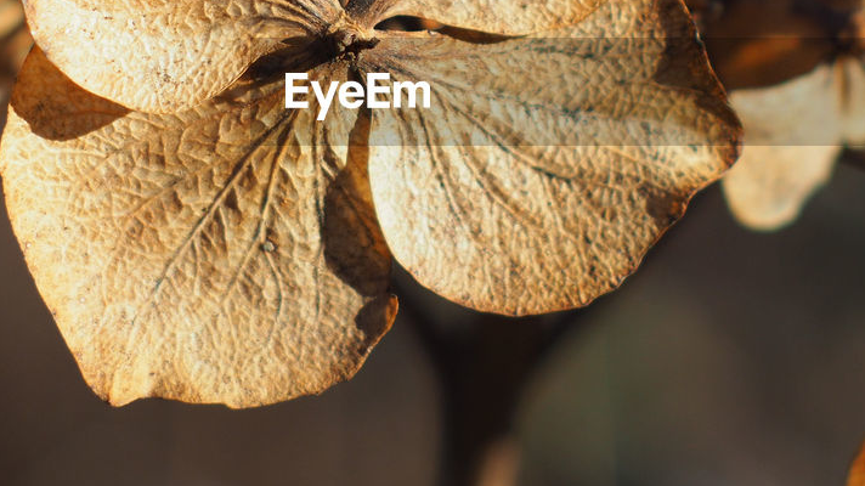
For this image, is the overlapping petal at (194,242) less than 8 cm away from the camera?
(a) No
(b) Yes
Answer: b
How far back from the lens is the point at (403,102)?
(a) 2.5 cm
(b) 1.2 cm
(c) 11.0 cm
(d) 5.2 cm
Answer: d
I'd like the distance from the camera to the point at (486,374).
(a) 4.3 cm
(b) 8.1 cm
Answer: b
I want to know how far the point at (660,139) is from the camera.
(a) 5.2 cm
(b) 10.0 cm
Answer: a
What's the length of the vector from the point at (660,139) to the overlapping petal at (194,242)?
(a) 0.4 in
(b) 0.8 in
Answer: b
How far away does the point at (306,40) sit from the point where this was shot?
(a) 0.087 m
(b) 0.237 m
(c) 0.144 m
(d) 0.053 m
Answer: d
